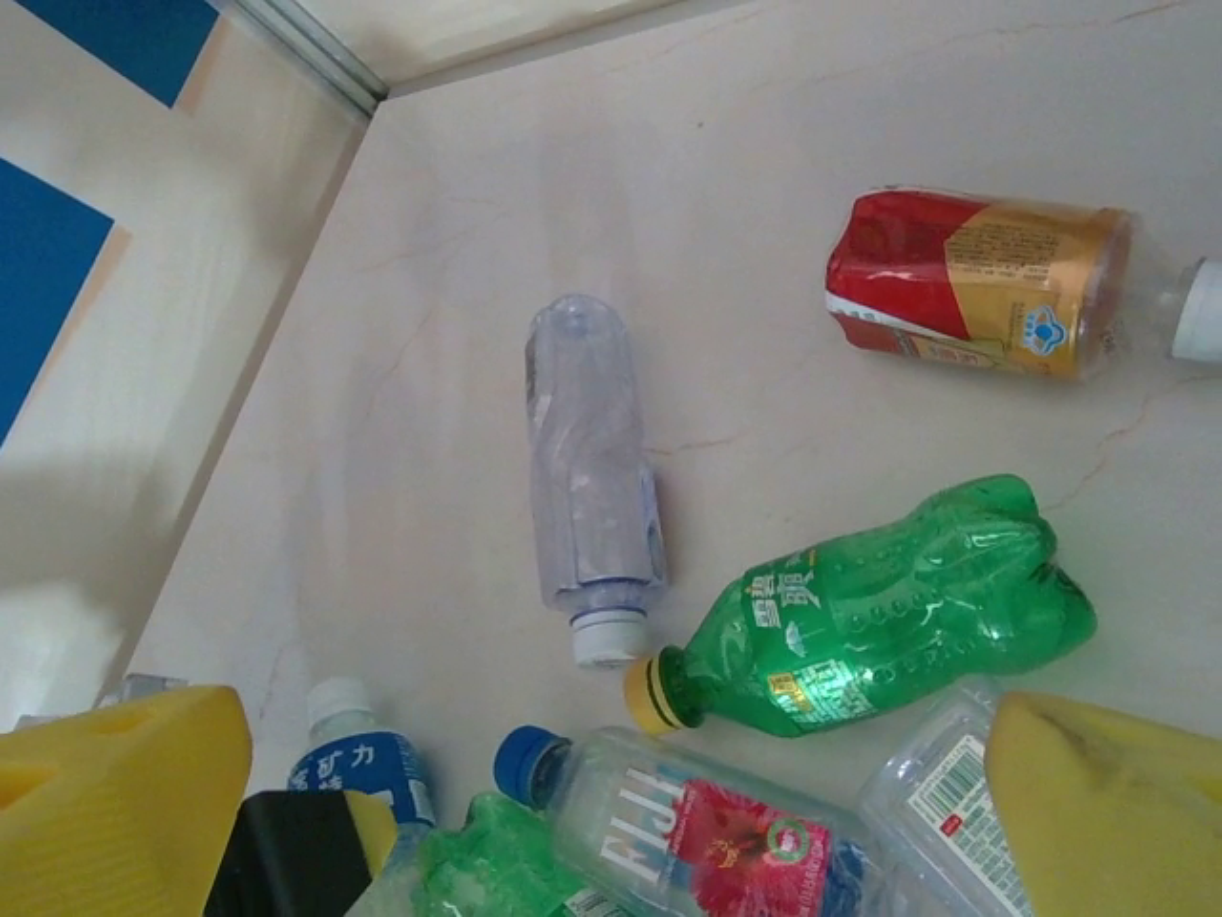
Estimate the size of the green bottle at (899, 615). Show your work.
Physical size ≈ 15.6 cm
Opposite edges: (637, 722), (1053, 553)
Apparent size = √((1053 − 637)² + (722 − 553)²) = 449 px
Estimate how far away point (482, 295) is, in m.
0.502
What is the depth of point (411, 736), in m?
0.402
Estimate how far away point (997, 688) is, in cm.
21.7
